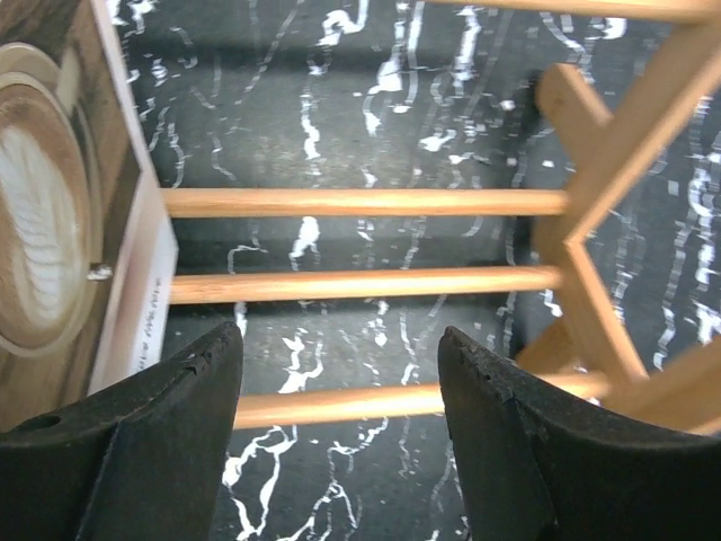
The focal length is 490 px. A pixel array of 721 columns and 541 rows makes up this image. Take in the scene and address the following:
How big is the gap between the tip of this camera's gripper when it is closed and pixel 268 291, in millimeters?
118

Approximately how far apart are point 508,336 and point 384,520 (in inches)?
6.27

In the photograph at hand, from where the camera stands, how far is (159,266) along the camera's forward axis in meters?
0.23

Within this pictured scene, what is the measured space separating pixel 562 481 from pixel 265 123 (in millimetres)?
263

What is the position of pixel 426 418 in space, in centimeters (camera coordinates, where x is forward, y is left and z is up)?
(34.1, -4.6, -10.4)

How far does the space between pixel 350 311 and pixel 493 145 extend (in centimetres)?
14.2

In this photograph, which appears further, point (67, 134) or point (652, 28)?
point (652, 28)

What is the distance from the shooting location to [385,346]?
0.33m

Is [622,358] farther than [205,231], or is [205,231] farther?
[205,231]

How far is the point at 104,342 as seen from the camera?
154mm

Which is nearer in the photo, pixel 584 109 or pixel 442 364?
pixel 442 364

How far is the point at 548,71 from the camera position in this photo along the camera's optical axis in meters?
0.31

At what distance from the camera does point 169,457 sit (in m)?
0.09

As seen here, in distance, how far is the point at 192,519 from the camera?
99 mm

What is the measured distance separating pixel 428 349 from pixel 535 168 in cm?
14.1

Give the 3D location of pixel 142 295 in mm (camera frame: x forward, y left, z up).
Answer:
(198, 90, -10)

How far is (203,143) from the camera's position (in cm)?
28.0

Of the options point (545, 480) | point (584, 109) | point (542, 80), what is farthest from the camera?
point (542, 80)

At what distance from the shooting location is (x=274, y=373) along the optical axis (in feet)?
1.02

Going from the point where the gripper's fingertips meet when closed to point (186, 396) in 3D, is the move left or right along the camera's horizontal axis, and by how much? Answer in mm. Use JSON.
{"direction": "left", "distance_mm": 27}

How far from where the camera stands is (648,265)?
36.0 centimetres

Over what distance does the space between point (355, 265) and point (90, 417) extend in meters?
0.24

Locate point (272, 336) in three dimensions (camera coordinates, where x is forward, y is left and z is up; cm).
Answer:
(30.8, 5.6, -4.2)

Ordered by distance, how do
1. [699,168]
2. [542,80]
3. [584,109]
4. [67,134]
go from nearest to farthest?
[67,134], [584,109], [542,80], [699,168]

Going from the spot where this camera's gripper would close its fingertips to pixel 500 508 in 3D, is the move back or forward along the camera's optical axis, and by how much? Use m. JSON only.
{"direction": "back", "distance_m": 0.059}

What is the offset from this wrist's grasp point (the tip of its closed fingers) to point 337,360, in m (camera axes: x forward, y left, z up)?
(0.171, 0.009, -0.040)

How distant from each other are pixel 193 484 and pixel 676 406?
0.21 m
